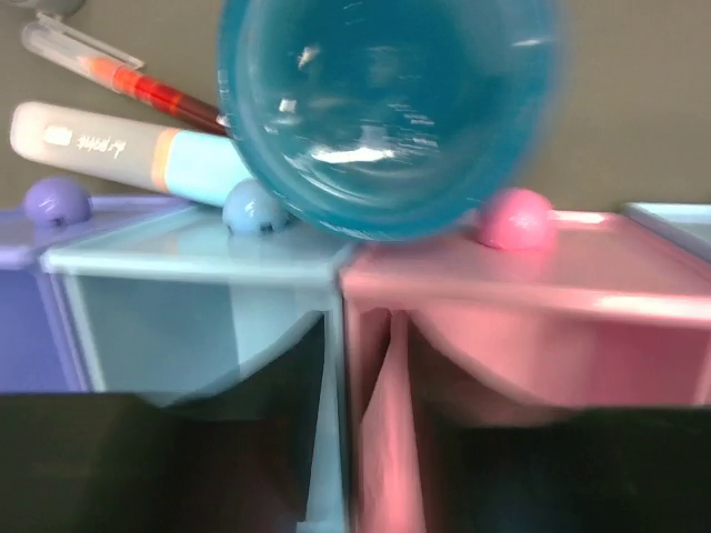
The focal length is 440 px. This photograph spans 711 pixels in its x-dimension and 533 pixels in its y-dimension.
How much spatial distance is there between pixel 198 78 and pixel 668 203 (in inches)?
6.45

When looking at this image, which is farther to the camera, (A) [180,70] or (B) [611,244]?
(A) [180,70]

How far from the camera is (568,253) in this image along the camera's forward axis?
124 mm

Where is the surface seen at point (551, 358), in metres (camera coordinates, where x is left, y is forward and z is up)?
(-0.067, 0.153, -0.032)

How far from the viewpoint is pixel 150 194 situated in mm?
170

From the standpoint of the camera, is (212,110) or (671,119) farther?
(212,110)

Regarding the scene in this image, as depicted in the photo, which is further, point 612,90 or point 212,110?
point 212,110

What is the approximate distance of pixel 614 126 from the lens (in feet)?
0.429

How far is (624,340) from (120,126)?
18.7 cm

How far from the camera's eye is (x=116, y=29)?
15.7cm

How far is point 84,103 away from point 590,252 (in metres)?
0.191

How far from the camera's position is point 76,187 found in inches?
6.09

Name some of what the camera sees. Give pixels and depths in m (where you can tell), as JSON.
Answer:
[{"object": "round blue reel", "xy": [383, 112]}, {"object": "pale blue cap", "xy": [204, 167], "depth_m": 0.147}, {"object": "pink bin", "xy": [533, 278]}, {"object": "red pen", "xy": [122, 78], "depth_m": 0.155}, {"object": "light blue bin", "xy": [189, 258]}]

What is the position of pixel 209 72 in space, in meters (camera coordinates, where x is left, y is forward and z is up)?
(0.055, 0.155, 0.070)

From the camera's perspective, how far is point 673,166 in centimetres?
13.1

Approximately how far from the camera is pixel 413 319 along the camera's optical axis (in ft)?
0.440

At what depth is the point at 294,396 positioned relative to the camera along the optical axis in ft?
0.308
